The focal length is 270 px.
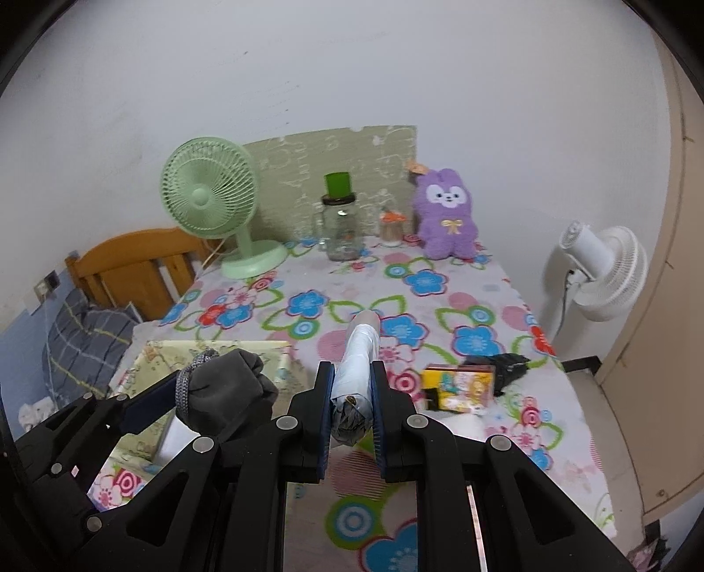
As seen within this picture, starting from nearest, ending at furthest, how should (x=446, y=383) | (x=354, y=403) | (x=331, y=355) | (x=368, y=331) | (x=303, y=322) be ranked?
1. (x=354, y=403)
2. (x=368, y=331)
3. (x=446, y=383)
4. (x=331, y=355)
5. (x=303, y=322)

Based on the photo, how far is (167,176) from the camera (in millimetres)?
400

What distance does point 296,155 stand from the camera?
0.58 metres

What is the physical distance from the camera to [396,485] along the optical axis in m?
0.21

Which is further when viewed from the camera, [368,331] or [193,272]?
[193,272]

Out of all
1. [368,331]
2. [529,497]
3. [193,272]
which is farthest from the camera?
[193,272]

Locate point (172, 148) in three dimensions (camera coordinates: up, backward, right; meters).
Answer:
(0.433, -0.551, -0.498)

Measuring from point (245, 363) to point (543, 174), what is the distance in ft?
2.64

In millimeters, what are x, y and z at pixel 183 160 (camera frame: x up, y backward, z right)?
(261, -383, -307)

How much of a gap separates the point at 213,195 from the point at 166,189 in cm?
12.2

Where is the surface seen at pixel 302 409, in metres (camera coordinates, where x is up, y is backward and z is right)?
(-0.037, -0.087, -0.016)

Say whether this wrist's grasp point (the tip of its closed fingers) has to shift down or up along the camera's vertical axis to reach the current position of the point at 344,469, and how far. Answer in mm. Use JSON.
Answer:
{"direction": "down", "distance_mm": 132}

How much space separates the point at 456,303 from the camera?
431 mm

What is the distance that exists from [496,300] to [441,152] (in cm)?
38.1

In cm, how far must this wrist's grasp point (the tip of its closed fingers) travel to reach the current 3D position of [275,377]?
11.5

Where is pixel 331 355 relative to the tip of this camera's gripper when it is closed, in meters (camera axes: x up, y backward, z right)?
(-0.037, -0.238, -0.026)

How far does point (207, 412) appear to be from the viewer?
11.6 centimetres

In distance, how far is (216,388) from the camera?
120 millimetres

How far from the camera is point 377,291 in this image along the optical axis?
48.0 centimetres

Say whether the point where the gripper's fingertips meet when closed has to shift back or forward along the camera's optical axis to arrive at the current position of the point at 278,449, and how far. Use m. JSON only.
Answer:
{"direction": "back", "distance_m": 0.063}

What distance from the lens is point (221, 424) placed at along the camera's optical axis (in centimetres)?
11.6

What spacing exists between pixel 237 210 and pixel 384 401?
0.48 meters

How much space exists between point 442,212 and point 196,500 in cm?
58.6

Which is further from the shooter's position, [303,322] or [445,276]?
[445,276]

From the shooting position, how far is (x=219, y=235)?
1.657ft

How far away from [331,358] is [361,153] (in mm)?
483

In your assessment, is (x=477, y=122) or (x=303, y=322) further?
(x=477, y=122)
